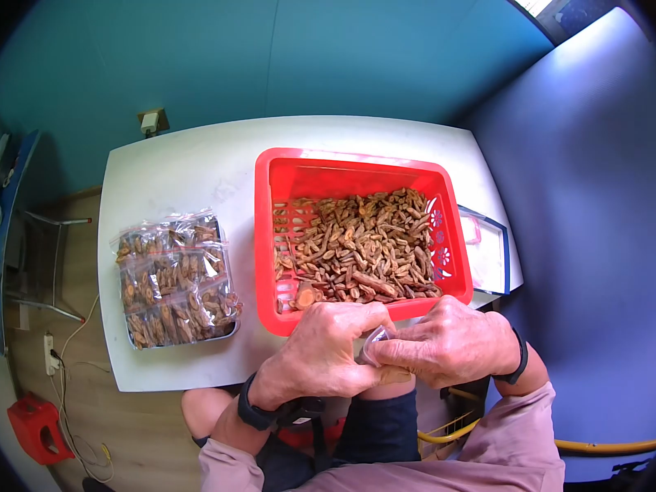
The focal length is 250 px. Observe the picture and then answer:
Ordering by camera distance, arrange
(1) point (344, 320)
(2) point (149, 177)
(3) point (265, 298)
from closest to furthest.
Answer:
(1) point (344, 320)
(3) point (265, 298)
(2) point (149, 177)

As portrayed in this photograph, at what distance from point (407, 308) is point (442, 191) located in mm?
198

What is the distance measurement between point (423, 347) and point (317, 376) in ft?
0.28

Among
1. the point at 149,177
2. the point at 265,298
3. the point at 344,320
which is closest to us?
the point at 344,320

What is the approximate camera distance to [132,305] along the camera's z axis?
0.893 feet

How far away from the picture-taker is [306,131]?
469 mm

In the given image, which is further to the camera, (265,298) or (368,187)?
(368,187)

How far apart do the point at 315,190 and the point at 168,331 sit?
0.30 m

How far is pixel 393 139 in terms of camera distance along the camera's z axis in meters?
0.53

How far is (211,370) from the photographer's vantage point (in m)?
0.33

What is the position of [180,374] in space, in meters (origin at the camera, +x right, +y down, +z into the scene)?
(-0.236, 0.204, 0.313)

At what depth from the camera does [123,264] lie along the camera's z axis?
283 mm

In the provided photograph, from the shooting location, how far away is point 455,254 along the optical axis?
13.34 inches

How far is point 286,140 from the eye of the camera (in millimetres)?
453

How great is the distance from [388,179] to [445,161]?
271 mm

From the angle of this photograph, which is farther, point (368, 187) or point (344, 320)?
point (368, 187)

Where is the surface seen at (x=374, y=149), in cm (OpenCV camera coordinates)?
(9.9, -20.3, 49.9)

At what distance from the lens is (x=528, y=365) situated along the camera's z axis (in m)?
0.20

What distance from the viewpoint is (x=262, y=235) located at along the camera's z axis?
273mm

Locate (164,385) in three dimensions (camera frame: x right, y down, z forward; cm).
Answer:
(-27.3, 23.1, 30.4)

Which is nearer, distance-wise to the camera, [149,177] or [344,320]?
[344,320]

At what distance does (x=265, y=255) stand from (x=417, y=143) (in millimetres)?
468

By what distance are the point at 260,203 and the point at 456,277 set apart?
0.954ft
